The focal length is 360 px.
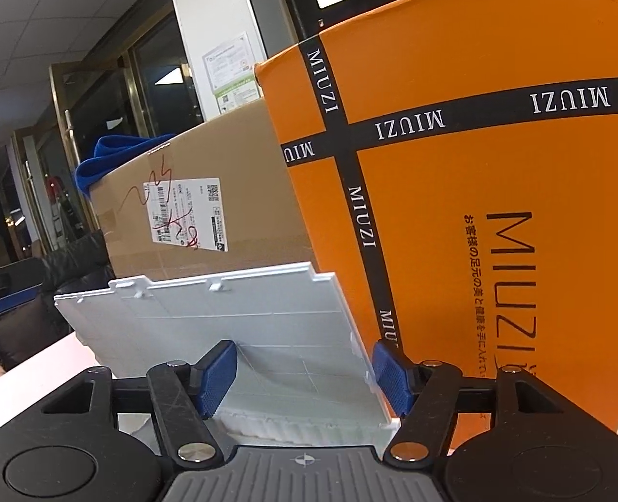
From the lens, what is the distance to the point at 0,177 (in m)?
3.784

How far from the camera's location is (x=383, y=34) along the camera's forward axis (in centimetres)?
14.5

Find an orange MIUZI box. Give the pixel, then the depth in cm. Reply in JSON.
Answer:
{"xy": [483, 208], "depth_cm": 15.3}

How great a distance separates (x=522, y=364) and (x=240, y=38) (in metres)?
1.839

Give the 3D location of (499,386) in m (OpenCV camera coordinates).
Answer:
(0.048, 0.034, 0.078)

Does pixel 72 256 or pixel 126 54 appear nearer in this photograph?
pixel 72 256

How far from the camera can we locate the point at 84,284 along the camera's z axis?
175.1 cm

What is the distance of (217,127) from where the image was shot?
317 mm

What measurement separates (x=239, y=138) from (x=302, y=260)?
12.3 cm

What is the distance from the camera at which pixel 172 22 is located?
88.39 inches

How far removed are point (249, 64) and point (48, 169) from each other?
12.300 feet

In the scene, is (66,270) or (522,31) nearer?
(522,31)

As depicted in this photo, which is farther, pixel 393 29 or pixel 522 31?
pixel 393 29

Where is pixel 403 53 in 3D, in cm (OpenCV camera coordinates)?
(4.3, -9.1, 14.4)

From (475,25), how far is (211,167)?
273 mm

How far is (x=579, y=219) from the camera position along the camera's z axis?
0.125 metres

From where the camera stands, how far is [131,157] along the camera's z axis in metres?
0.455

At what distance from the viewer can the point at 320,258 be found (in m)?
0.232
